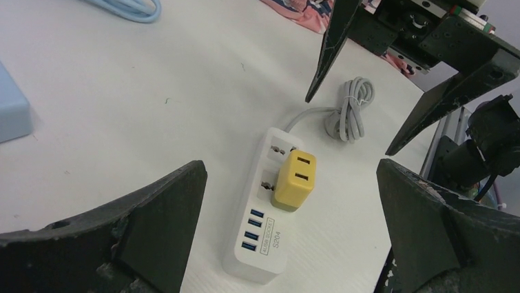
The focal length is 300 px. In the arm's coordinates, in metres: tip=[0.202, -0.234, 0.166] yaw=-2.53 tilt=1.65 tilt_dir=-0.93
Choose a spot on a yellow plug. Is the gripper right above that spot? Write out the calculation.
Yellow plug: at (295, 183)
Where the gripper would land: (216, 269)
Offset right in the image: about 0.042 m
Offset up in the image: about 0.053 m
Image right, in the arm's axes = (cos(yaw), sin(yaw)) = (cos(-2.53), sin(-2.53)) = (-0.819, -0.574)
Image up, in the arm's axes = (-sin(yaw), cos(yaw)) = (0.574, -0.819)
Move = offset right * image right + offset up * image up = 0.042 * (-0.819, -0.574) + 0.053 * (0.574, -0.819) = (-0.004, -0.068) m
New position = tip + move = (0.202, -0.234) + (-0.004, -0.068) = (0.198, -0.302) m
Length of the move = sqrt((-0.004)^2 + (-0.068)^2) = 0.068 m
Lined up (within 0.02 m)? 0.068 >= 0.02, so no
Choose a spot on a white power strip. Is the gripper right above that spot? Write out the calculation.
White power strip: at (255, 256)
Where the gripper would land: (216, 269)
Offset right in the image: about 0.024 m
Offset up in the image: about 0.004 m
Image right, in the arm's axes = (cos(yaw), sin(yaw)) = (cos(-2.53), sin(-2.53)) = (-0.819, -0.574)
Image up, in the arm's axes = (-sin(yaw), cos(yaw)) = (0.574, -0.819)
Move = offset right * image right + offset up * image up = 0.024 * (-0.819, -0.574) + 0.004 * (0.574, -0.819) = (-0.017, -0.017) m
New position = tip + move = (0.202, -0.234) + (-0.017, -0.017) = (0.185, -0.251) m
Length of the move = sqrt((-0.017)^2 + (-0.017)^2) = 0.024 m
Lined up (within 0.02 m)? 0.024 >= 0.02, so no
